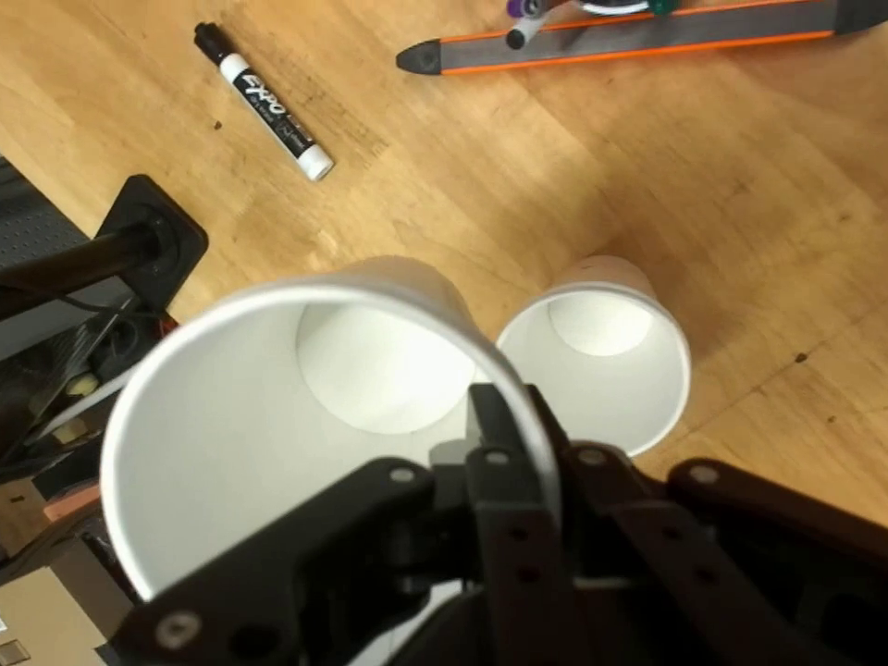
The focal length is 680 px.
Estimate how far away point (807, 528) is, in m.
0.105
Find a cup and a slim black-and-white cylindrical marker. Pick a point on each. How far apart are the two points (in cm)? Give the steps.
Cup: pixel (596, 345), depth: about 40.7 cm
Slim black-and-white cylindrical marker: pixel (214, 43), depth: about 42.6 cm
Gap in the image plane: about 30.1 cm
Depth gap = 42.6 - 40.7 = 1.9 cm
Total distance = sqrt(gap in the image plane^2 + depth gap^2) = sqrt(30.1^2 + 1.9^2) = 30.2 cm
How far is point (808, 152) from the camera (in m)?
0.352
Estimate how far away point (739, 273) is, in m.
0.385
